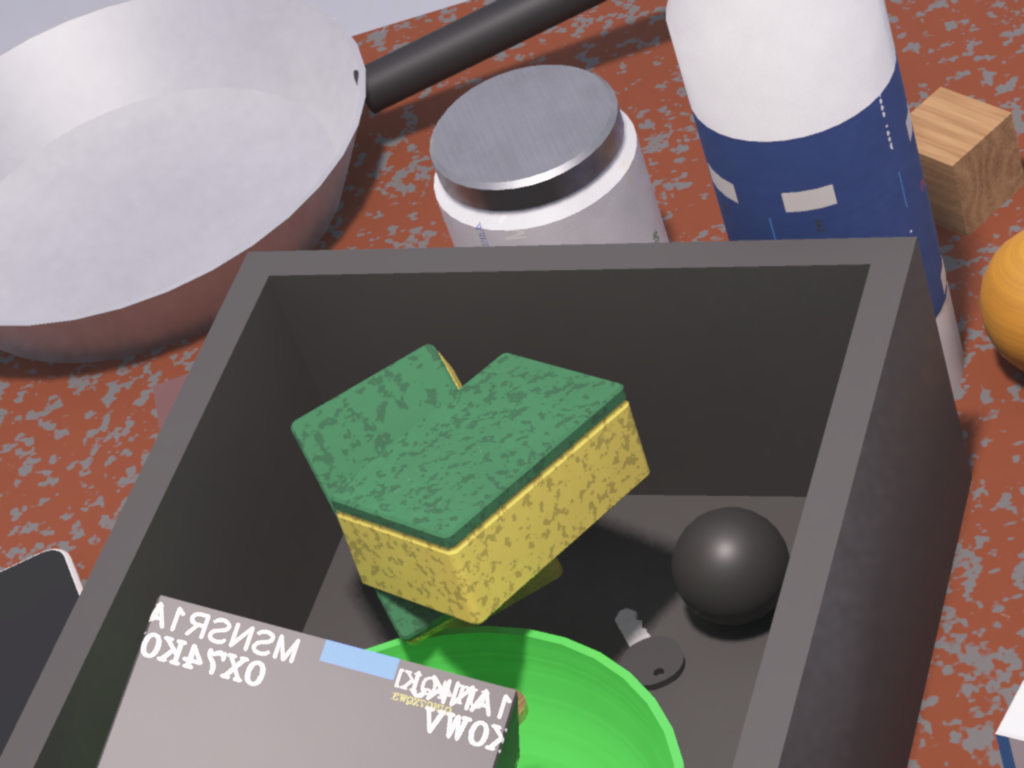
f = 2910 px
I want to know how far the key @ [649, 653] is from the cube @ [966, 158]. 0.26 metres.
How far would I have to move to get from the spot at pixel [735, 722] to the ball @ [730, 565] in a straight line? 0.06 metres.
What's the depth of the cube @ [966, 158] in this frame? 1.17 metres.
